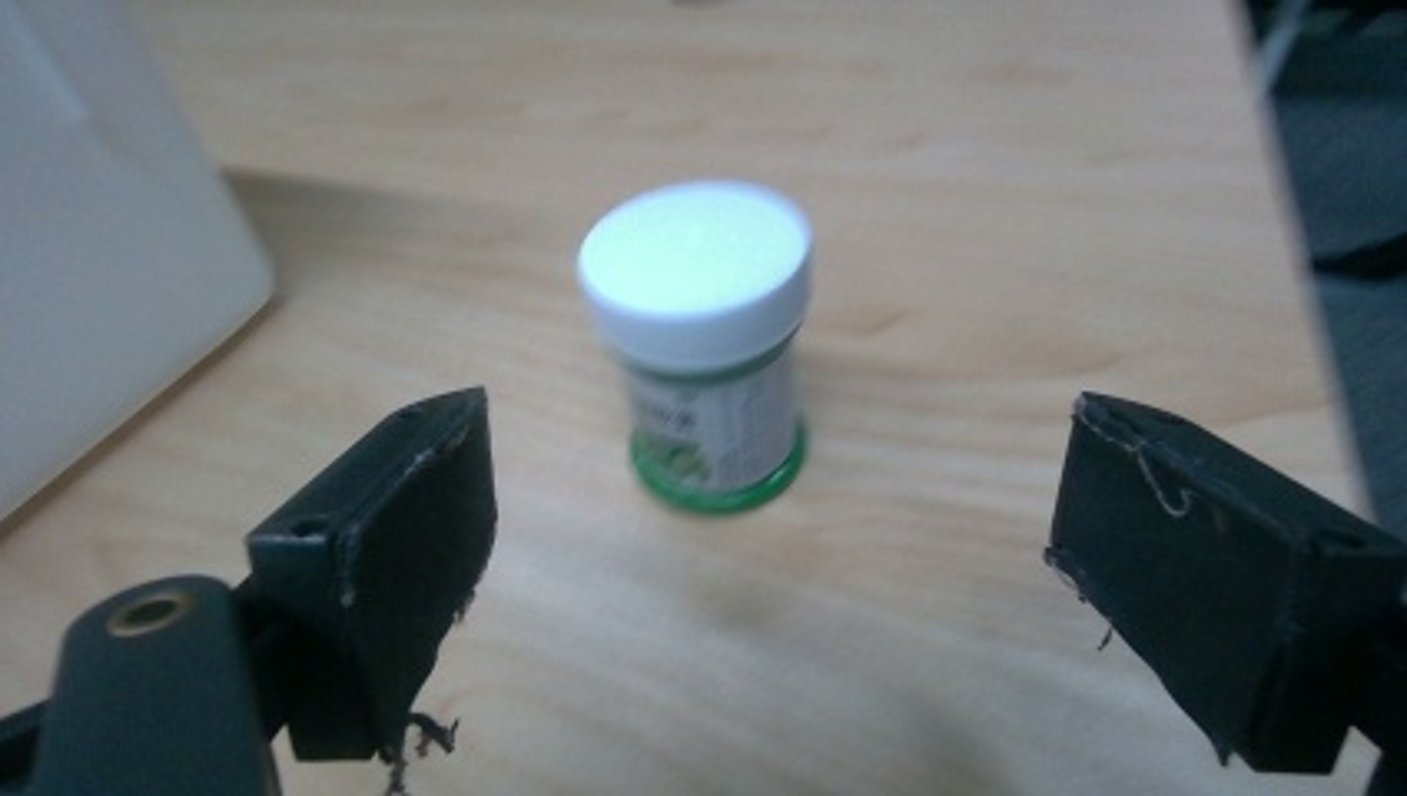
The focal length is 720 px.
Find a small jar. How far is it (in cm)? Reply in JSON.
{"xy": [695, 257], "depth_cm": 12.3}
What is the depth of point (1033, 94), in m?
0.275
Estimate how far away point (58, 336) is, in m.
0.162
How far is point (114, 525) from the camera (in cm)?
16.5
